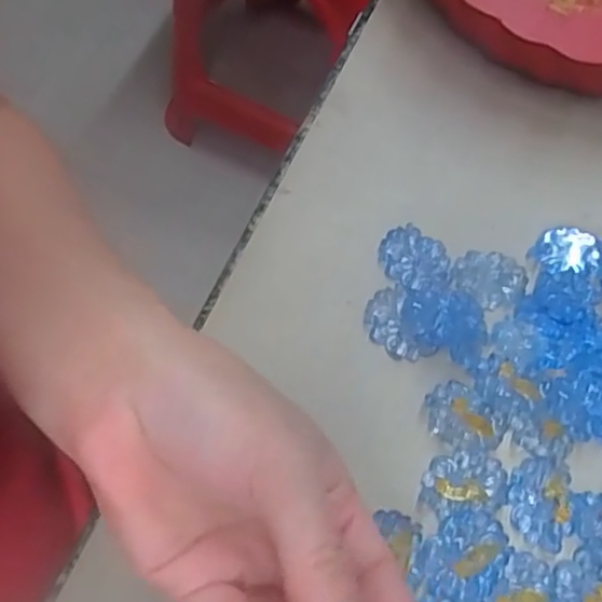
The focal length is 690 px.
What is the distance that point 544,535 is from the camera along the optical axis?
29.2 cm

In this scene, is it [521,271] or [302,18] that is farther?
[302,18]

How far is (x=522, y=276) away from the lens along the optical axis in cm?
33.5

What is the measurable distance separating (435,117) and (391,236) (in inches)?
3.54

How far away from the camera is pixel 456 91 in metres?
0.390

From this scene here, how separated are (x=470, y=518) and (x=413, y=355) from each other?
77mm

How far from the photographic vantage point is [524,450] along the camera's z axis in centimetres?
30.6

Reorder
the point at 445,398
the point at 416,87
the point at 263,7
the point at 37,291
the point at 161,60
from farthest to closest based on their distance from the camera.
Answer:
1. the point at 263,7
2. the point at 161,60
3. the point at 416,87
4. the point at 445,398
5. the point at 37,291

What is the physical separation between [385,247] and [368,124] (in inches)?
3.20

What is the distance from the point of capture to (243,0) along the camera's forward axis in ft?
4.502

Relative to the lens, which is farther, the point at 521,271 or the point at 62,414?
the point at 521,271

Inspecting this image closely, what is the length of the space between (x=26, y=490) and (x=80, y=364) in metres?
0.161

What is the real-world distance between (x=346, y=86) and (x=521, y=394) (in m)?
0.199

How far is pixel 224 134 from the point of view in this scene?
1200mm

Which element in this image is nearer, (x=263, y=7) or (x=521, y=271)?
(x=521, y=271)

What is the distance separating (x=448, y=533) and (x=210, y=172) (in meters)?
1.041

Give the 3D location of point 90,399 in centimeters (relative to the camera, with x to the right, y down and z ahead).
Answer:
(-6.3, 2.9, 21.5)

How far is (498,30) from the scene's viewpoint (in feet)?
1.145

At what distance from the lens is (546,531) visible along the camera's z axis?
0.292 meters

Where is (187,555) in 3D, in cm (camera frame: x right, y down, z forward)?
(-3.4, 7.8, 22.1)

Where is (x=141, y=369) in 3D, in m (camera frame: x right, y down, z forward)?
(-0.047, 0.020, 0.214)

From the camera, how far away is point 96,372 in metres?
0.218

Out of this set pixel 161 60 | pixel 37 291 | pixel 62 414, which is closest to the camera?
pixel 62 414
